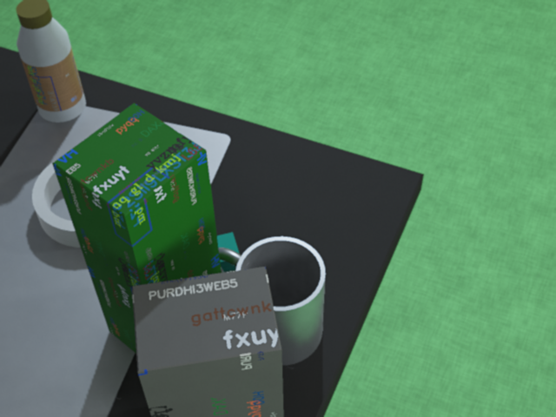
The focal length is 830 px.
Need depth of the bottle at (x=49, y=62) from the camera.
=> 780mm
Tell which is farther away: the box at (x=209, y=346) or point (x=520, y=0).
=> point (x=520, y=0)
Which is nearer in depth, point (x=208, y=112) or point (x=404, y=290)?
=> point (x=208, y=112)
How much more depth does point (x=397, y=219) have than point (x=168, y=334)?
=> 259mm
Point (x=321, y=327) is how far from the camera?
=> 663mm
